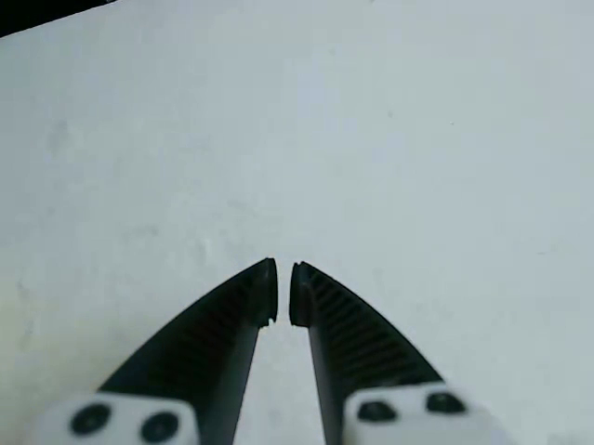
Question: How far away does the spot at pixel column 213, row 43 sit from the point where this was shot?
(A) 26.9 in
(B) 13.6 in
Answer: B

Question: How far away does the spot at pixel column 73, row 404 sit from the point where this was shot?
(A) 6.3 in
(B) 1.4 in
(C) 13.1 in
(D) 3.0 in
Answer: D

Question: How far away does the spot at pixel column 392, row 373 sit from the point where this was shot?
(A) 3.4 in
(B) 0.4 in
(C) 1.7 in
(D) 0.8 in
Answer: A

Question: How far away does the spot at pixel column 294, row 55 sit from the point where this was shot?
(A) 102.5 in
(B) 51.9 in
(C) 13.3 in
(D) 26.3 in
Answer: C

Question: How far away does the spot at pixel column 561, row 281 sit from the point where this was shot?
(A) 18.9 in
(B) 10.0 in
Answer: B

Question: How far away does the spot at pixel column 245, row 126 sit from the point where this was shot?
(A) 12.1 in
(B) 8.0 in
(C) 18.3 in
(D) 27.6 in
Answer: A

